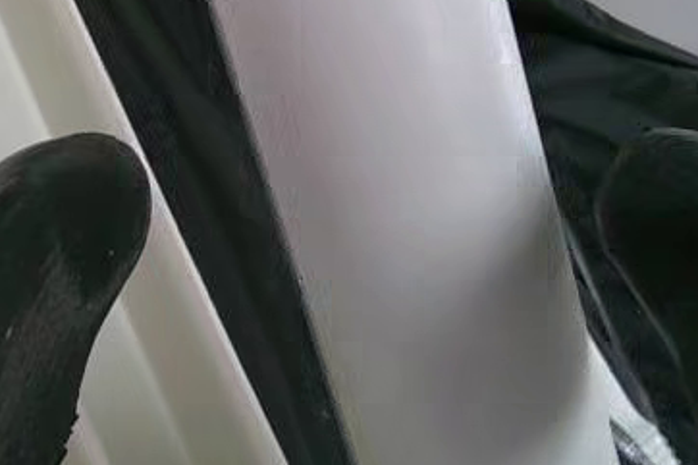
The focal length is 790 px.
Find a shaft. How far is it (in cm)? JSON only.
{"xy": [359, 147], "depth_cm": 8.4}
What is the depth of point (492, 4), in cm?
8.9
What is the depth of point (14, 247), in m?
0.07
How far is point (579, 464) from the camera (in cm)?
9.3
